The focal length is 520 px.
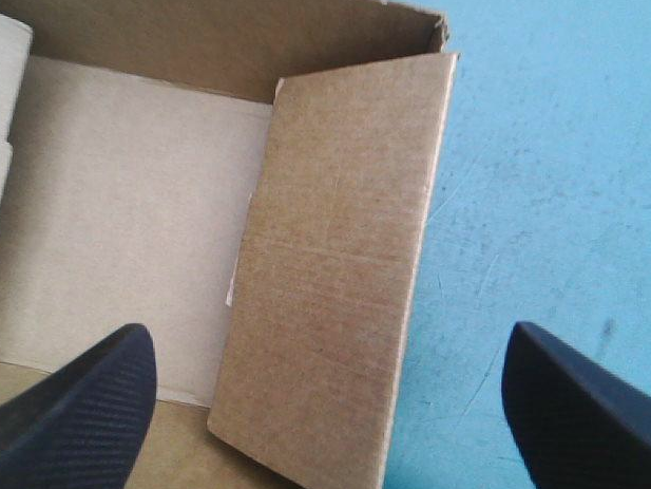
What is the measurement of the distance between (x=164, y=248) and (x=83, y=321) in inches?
2.34

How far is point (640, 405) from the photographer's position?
86mm

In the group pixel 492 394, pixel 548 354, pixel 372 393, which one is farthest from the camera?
pixel 492 394

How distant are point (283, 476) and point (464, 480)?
0.374 feet

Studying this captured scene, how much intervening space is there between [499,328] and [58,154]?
10.85 inches

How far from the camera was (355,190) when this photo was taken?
0.721 feet

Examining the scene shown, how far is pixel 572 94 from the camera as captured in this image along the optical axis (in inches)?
12.29

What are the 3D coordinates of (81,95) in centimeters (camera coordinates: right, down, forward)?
(-14.7, -9.0, 31.1)

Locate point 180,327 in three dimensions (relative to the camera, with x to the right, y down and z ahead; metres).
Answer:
(-0.082, 0.047, 0.298)

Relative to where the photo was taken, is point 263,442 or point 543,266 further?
point 543,266

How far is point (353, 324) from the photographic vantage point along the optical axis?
20.9 cm

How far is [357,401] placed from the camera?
20.2 cm

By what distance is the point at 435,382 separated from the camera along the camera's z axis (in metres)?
0.297

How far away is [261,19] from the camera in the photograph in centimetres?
23.0

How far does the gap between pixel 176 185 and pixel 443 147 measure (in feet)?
0.525

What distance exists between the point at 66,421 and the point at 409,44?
7.80 inches

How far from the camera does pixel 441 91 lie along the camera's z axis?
0.653ft

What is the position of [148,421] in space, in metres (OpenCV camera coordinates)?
(-0.040, 0.040, 0.121)

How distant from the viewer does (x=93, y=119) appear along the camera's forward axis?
1.016 ft

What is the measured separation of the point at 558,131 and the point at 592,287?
0.093m

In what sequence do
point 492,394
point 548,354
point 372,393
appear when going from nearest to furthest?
1. point 548,354
2. point 372,393
3. point 492,394

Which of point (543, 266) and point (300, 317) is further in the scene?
point (543, 266)
